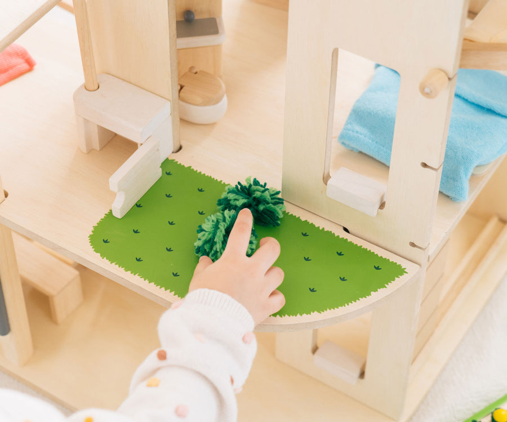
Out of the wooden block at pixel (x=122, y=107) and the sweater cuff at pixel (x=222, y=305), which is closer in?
the sweater cuff
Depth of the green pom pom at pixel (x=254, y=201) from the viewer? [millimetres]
901 mm
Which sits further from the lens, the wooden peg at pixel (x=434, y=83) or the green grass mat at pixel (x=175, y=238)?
the green grass mat
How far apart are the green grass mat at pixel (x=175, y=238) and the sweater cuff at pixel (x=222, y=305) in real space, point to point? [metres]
0.119 m
